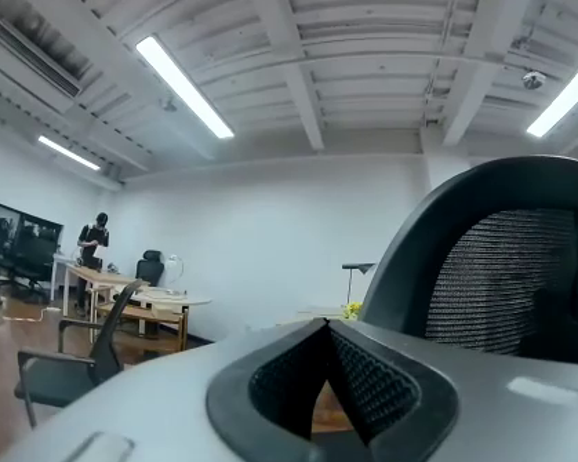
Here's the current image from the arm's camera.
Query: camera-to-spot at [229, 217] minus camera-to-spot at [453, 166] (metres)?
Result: 1.0 metres more distance.
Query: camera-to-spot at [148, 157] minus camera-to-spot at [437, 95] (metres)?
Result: 1.9 metres more distance.
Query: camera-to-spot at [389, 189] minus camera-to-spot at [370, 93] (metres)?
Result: 0.4 metres more distance.
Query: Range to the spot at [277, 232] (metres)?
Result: Roughly 2.5 metres.
